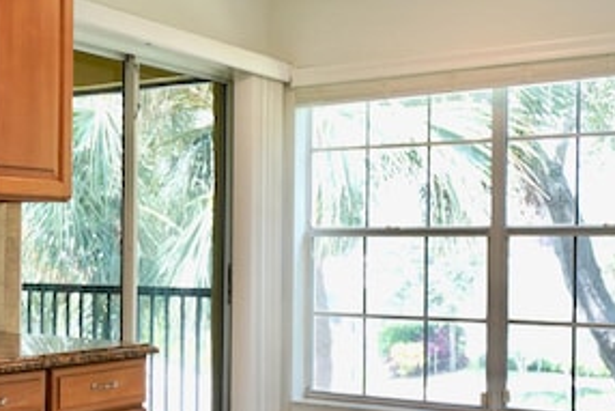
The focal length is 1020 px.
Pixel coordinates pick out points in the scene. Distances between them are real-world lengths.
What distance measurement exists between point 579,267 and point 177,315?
67.8 inches

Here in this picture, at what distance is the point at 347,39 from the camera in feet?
15.7

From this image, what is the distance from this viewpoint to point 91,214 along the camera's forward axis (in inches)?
161

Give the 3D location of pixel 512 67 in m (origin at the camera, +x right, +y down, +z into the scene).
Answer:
(0.84, -0.56, 4.40)

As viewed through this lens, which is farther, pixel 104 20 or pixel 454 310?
pixel 454 310

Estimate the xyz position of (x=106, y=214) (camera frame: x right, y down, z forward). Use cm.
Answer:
(-82, 3, 413)

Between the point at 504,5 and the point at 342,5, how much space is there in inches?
29.7

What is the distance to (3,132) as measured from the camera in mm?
2977

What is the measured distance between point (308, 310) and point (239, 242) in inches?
19.6

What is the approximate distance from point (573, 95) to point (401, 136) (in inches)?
29.5

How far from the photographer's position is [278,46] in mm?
4978

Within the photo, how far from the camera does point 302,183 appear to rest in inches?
194

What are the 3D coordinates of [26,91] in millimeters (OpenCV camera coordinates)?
(-856, -350, 3061)

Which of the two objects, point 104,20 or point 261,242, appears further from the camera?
point 261,242

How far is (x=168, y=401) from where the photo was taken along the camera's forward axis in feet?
15.0

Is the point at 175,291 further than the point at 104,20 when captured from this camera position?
Yes

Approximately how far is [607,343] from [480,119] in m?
1.07

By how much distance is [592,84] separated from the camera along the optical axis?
4310mm

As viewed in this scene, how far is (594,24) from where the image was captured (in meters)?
4.27

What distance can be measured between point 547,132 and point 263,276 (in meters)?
1.37

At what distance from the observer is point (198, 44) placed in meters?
4.32
